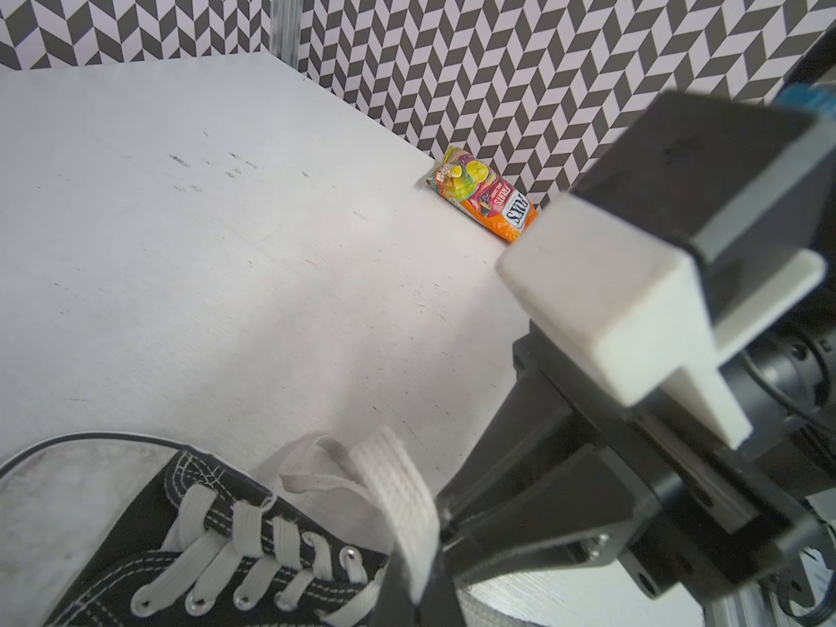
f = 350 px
Moving the gripper 20 centimetres ahead, are its fingertips carried past the colourful candy bag at (466, 181)?
A) No B) Yes
Answer: A
Where is the colourful candy bag at (466, 181) vertically in the frame compared to the shoe at (114, 530), up or down?
A) down B) up
Answer: B
Which lateral side of the shoe at (114, 530), as seen in the photo, are the fingertips on?
A) left B) right
Answer: B
is the robot's hand on the left or right of the colourful candy bag at (466, 181) in this shot?
A) right B) left
Answer: B
i'm wondering: would 6.5 centimetres forward take the fingertips past the shoe at (114, 530)?
A) No B) Yes
Answer: B
